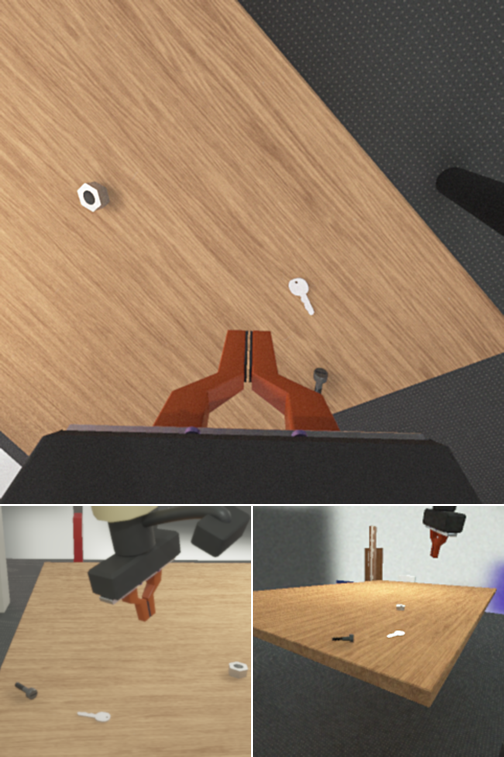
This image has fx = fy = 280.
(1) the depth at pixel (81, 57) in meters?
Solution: About 0.314 m.
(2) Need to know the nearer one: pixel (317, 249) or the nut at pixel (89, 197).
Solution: Pixel (317, 249).
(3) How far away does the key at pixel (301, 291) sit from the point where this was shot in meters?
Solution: About 0.342 m.
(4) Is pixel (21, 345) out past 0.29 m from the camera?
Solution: Yes.
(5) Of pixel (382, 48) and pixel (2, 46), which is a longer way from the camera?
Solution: Pixel (382, 48).
